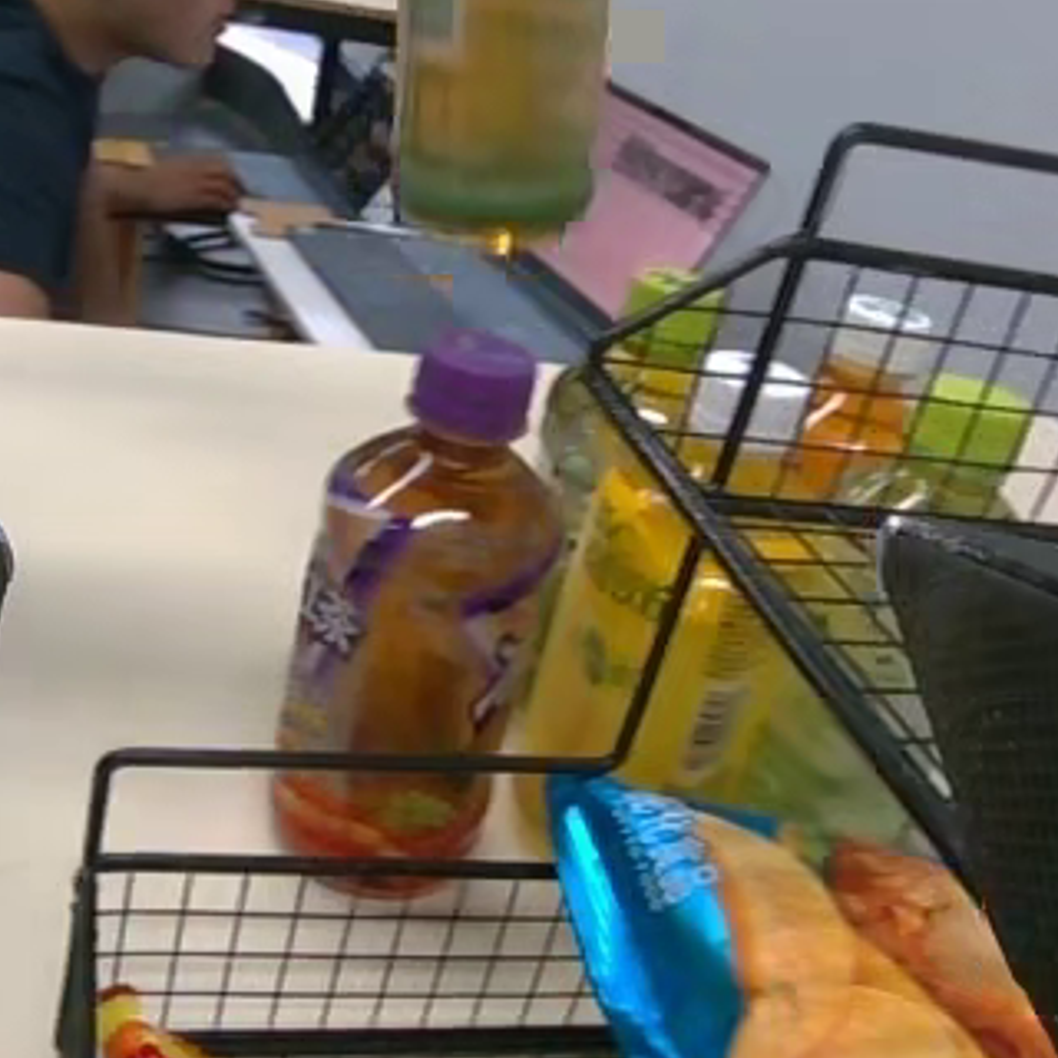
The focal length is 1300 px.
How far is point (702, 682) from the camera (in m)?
0.34
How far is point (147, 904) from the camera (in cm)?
34.2
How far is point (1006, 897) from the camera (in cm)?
8.5
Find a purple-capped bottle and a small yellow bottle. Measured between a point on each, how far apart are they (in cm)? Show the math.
Purple-capped bottle: pixel (438, 533), depth ≈ 32.2 cm
Small yellow bottle: pixel (725, 656), depth ≈ 34.3 cm
Difference in the image plane ≈ 8.5 cm
Depth difference = 34.3 - 32.2 = 2.1 cm
Distance = √(difference in the image plane² + depth difference²) = √(8.5² + 2.1²) = 8.8 cm
